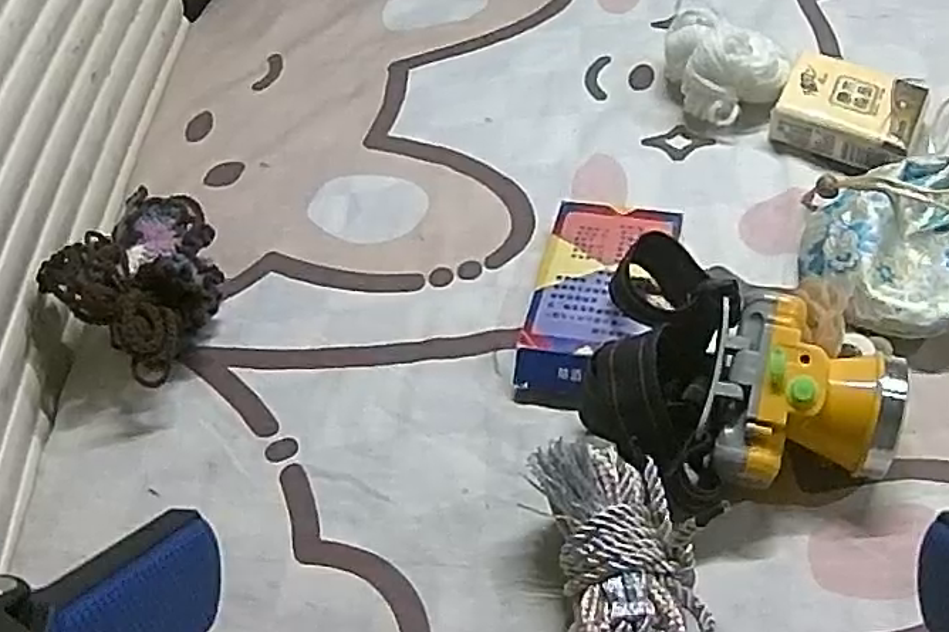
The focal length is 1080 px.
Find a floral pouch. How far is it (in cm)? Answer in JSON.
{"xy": [907, 247], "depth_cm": 47.1}
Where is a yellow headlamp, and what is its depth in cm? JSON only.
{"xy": [772, 382], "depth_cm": 39.7}
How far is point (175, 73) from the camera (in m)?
0.621
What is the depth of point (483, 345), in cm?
49.0
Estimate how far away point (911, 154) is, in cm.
54.3
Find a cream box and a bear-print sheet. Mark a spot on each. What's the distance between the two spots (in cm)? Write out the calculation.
Cream box: pixel (850, 105), depth: about 53.1 cm
Bear-print sheet: pixel (431, 148), depth: about 56.6 cm
Offset in the image plane: about 21.7 cm
Depth offset = 56.6 - 53.1 = 3.5 cm
Total distance = sqrt(offset in the image plane^2 + depth offset^2) = sqrt(21.7^2 + 3.5^2) = 22.0 cm
